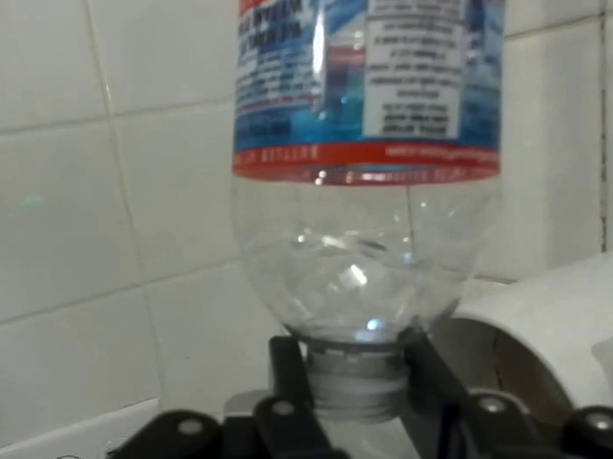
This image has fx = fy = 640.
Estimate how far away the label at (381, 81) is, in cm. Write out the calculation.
Physical size ≈ 5.8 cm
Edge pixels: (237, 81), (500, 81)
Size in the image = 500 - 237 = 263 px
Distance from the camera = focal length × physical size / size in the image = 640 × 5.8 / 263 = 14.1 cm
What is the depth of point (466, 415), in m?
0.127
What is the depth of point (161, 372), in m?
0.439
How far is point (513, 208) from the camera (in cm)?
29.5
